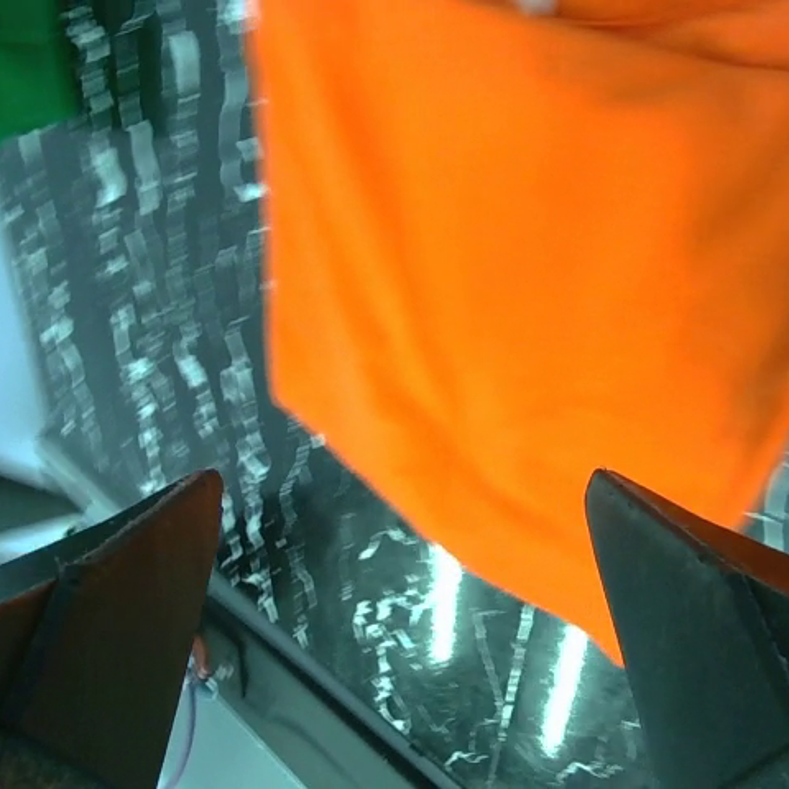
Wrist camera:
am i left of the green tray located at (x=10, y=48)
(Y/N)
N

Could you estimate how far the orange cloth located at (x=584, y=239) is from the fingertips of the gripper? Use a full sentence.
Distance from the claw tips to the orange cloth is estimated at 9.1 cm.

The green tray: how far in front of the fingers, along the direction the hand points? Use a full sentence.
Along the tool axis, the green tray sits beyond the tool tip by 32.9 cm.

